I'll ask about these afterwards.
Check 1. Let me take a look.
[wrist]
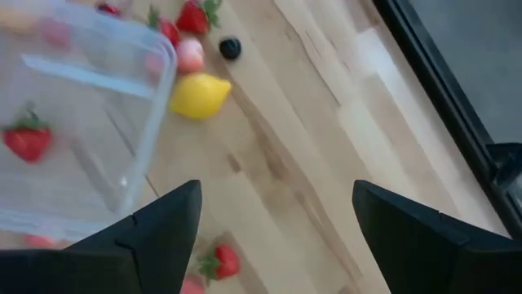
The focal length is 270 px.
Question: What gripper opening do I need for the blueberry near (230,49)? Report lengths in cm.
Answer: About 2.5cm.

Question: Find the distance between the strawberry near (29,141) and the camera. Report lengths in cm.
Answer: It's 22.2cm away.

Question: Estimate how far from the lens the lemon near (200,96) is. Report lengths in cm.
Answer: That's 25.3cm.

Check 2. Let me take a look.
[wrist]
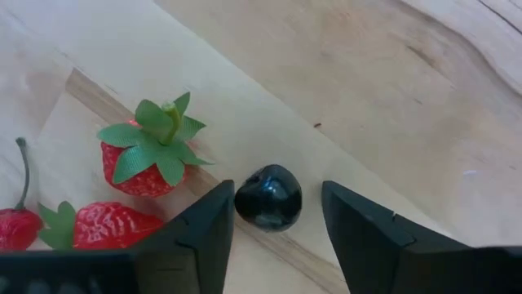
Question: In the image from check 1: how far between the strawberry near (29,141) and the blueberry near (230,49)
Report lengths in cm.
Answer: It comes to 20.0cm.

